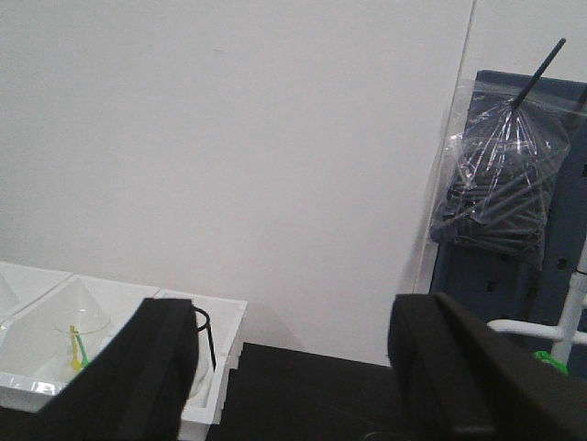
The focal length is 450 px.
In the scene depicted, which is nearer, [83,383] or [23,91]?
[83,383]

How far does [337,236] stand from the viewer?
807 mm

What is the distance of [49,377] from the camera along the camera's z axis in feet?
2.289

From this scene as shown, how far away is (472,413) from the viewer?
0.076 meters

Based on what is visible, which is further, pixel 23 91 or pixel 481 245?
pixel 23 91

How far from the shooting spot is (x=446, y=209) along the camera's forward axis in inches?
27.58

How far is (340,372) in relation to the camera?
81.2cm

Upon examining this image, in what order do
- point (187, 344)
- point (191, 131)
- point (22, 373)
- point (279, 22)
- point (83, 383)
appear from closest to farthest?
point (83, 383) → point (187, 344) → point (22, 373) → point (279, 22) → point (191, 131)

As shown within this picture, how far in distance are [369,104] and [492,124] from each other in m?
0.192

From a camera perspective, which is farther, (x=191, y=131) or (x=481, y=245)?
(x=191, y=131)

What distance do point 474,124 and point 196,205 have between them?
1.584ft

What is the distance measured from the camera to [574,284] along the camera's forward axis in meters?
0.628

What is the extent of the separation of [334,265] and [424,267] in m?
0.155

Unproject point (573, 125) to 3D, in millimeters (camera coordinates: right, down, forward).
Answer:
(418, -128, 691)

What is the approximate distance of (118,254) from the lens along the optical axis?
85.3 cm

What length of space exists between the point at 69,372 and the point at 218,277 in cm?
27.7

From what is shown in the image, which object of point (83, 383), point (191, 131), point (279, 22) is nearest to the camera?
point (83, 383)

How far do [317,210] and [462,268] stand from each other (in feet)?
0.855

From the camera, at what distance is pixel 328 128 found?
2.518 ft

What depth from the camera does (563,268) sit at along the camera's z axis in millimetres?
751

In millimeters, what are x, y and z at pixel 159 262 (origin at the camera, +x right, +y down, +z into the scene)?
(-251, 96, 849)

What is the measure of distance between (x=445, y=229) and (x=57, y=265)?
27.68 inches

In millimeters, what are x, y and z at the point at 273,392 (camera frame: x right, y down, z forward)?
(-34, 291, 736)
